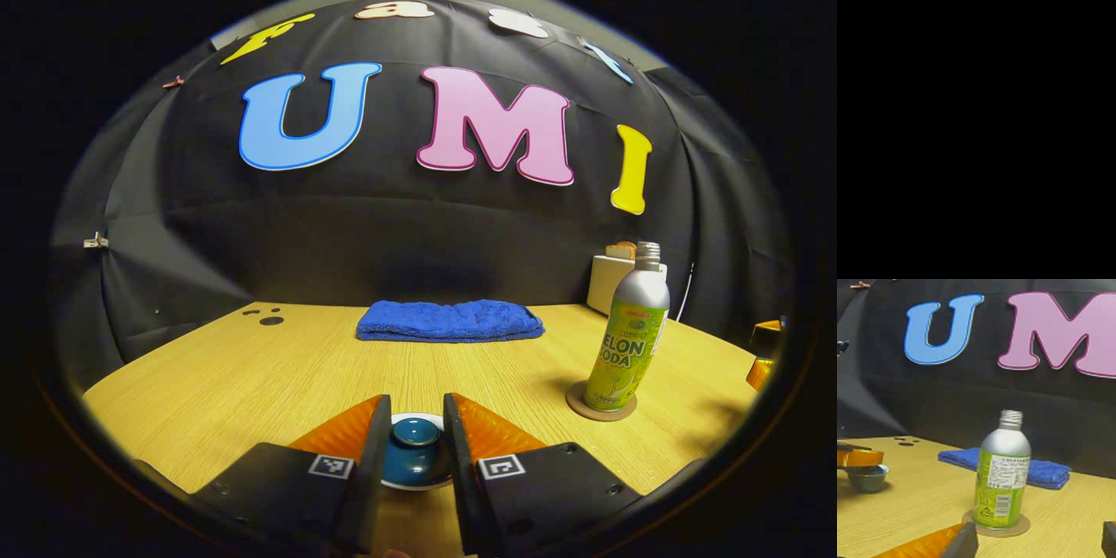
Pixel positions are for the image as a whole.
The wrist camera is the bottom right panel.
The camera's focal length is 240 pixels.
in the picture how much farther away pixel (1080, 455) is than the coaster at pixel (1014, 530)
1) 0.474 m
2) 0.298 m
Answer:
2
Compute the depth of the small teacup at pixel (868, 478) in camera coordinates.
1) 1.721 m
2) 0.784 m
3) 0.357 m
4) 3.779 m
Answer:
3
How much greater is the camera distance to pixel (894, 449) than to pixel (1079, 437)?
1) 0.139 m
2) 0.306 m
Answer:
1
